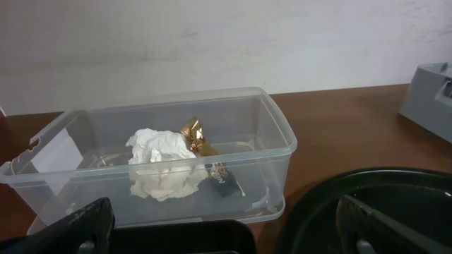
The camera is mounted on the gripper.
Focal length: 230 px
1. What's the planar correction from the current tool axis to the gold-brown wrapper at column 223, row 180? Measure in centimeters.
Go 0.3 centimeters left and 9.2 centimeters down.
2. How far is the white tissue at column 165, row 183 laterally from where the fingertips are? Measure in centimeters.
Best guess: 6.5 centimeters left.
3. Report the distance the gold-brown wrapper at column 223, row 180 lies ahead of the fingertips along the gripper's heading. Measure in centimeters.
13.0 centimeters along the approach axis.
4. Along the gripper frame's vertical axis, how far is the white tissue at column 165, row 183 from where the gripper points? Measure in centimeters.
Move the gripper 9.1 centimeters down.
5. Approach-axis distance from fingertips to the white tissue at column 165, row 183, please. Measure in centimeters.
The white tissue at column 165, row 183: 12.4 centimeters.
